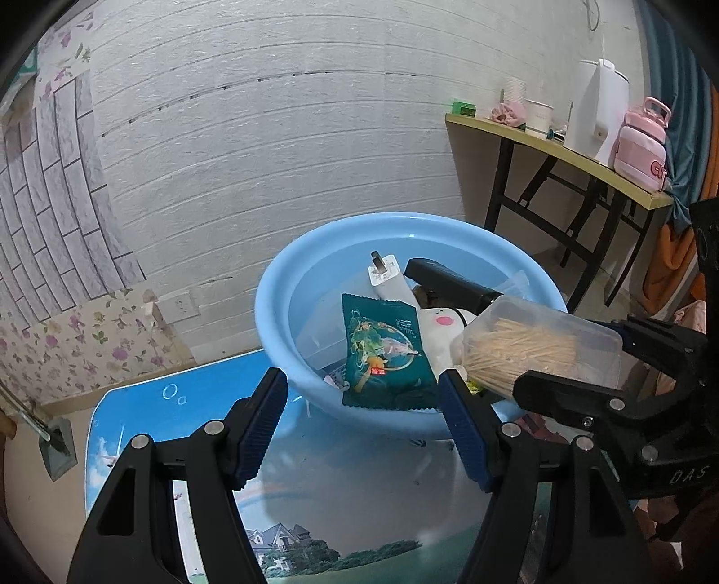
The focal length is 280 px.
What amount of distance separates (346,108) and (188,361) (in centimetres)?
89.7

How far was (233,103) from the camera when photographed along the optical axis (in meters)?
0.42

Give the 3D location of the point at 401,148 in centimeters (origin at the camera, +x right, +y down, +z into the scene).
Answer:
(10.6, -40.4, 64.9)

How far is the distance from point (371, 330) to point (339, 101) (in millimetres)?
595

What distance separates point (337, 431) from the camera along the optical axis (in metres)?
0.21

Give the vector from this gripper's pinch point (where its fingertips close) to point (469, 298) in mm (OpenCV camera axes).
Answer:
(77, -36, 55)

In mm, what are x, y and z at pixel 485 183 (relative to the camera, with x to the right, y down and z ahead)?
(434, -408, 837)

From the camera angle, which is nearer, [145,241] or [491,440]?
[491,440]

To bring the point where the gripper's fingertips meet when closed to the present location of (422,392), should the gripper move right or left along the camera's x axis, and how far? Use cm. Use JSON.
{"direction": "right", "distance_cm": 3.2}

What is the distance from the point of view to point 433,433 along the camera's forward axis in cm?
11.8

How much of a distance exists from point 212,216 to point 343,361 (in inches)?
21.83

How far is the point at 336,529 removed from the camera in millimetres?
147

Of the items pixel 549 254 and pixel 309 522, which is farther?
pixel 549 254

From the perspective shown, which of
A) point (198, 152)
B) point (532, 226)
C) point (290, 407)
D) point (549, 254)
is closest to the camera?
point (290, 407)

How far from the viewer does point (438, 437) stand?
0.12 m

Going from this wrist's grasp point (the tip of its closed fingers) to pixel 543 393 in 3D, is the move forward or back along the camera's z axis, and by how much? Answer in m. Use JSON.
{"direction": "back", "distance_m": 0.040}

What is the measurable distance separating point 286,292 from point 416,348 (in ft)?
0.40

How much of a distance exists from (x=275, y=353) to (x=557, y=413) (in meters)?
0.15

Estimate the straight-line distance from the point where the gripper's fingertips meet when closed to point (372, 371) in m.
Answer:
0.008

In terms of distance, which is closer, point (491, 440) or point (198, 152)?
point (491, 440)

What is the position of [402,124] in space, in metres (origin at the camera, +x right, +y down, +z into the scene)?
(0.108, -0.456, 0.604)

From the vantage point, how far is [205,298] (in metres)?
0.69

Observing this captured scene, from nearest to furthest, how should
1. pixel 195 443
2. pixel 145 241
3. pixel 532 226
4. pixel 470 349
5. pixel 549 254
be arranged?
pixel 195 443 → pixel 470 349 → pixel 145 241 → pixel 532 226 → pixel 549 254

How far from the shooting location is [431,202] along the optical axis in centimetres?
80.6

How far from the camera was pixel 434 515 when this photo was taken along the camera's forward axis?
15.2cm

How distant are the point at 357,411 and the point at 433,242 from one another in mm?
228

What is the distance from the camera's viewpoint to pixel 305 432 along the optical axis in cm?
21.0
